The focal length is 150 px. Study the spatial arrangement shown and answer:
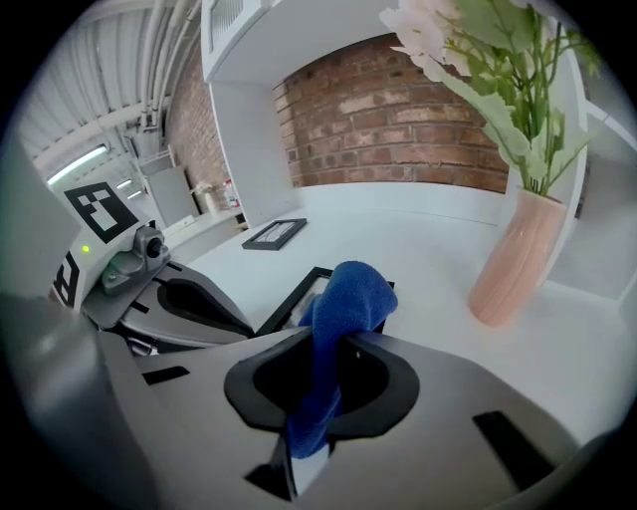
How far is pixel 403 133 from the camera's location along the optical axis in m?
0.334

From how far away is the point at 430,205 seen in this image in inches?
13.27

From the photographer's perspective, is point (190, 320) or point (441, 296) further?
point (441, 296)

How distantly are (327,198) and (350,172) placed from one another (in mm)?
125

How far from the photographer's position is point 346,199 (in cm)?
47.4

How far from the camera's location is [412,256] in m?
0.220

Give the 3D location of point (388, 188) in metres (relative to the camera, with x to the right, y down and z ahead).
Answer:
(0.177, -0.179, 0.382)

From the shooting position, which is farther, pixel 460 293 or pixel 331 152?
pixel 331 152

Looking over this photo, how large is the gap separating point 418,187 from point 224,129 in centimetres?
56.6

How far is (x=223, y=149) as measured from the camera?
1.104 feet

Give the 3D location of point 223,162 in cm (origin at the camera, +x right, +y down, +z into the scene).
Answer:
(-75.6, -67.3, 89.6)

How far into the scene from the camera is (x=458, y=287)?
0.493 feet

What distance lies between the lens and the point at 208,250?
81.1cm

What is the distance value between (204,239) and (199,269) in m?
0.664

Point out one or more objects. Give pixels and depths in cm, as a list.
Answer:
- cloth [348,294]: 9.9 cm

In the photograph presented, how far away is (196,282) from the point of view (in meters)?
0.118

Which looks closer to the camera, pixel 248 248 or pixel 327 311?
pixel 327 311

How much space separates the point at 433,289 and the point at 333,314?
14.3cm
